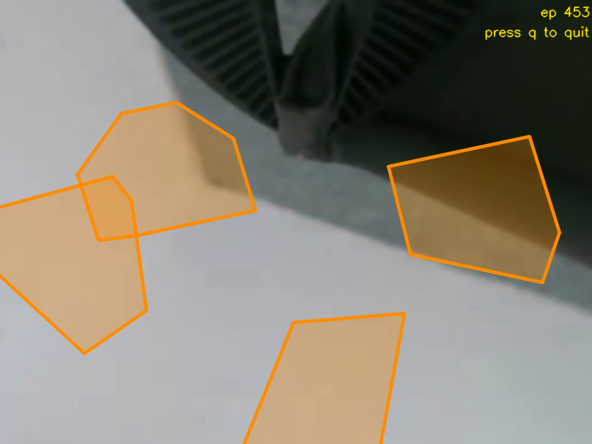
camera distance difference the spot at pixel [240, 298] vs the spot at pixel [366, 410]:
0.120 metres.
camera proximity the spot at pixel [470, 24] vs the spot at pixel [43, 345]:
The spot at pixel [470, 24].
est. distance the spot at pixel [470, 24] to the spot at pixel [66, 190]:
0.571 metres.
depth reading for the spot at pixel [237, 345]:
0.597 metres.
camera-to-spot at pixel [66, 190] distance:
0.577 metres.
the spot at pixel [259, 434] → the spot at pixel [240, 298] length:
0.175 metres.
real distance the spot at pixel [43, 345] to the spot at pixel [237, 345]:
0.223 metres.
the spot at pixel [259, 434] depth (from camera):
0.522 metres.
